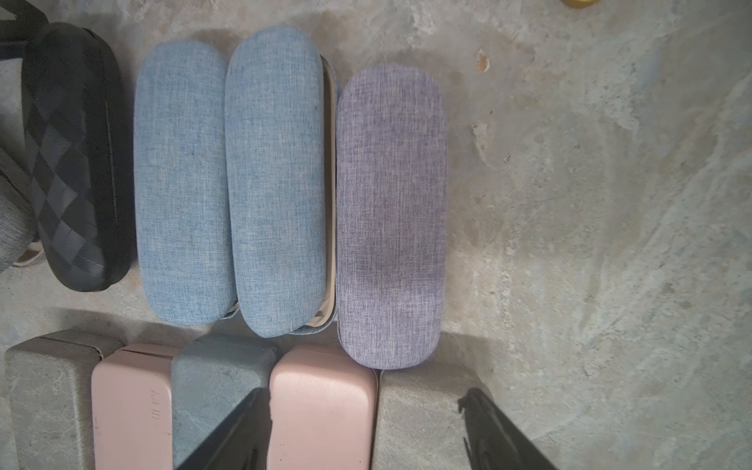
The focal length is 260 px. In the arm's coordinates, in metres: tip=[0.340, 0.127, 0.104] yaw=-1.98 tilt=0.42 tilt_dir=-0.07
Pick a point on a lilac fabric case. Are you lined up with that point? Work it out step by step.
Lilac fabric case: pixel (390, 108)
Where the gripper would land: (381, 333)
Error right in the image ≈ 0.004 m
Error up in the image ≈ 0.114 m
Image right, in the arm's axes = (cos(yaw), sin(yaw)) = (cos(-1.98), sin(-1.98)) = (-0.398, -0.917)
Image up, in the arm's axes = (-sin(yaw), cos(yaw)) = (0.917, -0.398)
Move = error right × image right + error up × image up = 0.004 × (-0.398, -0.917) + 0.114 × (0.917, -0.398) = (0.103, -0.049) m
New position = tip + move = (0.340, 0.127) + (0.103, -0.049) = (0.443, 0.078) m
Length of the move = √(0.103² + (-0.049)²) = 0.114 m
Lined up (within 0.02 m)? 0.114 ≥ 0.02, so no
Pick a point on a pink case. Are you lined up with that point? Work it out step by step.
Pink case: pixel (131, 392)
Where the gripper would land: (381, 333)
Error right in the image ≈ -0.174 m
Error up in the image ≈ -0.051 m
Image right, in the arm's axes = (cos(yaw), sin(yaw)) = (cos(-1.98), sin(-1.98)) = (-0.398, -0.917)
Image up, in the arm's axes = (-sin(yaw), cos(yaw)) = (0.917, -0.398)
Move = error right × image right + error up × image up = -0.174 × (-0.398, -0.917) + (-0.051) × (0.917, -0.398) = (0.022, 0.180) m
New position = tip + move = (0.340, 0.127) + (0.022, 0.180) = (0.362, 0.307) m
Length of the move = √(0.022² + 0.180²) = 0.181 m
Lined up (within 0.02 m)? 0.181 ≥ 0.02, so no
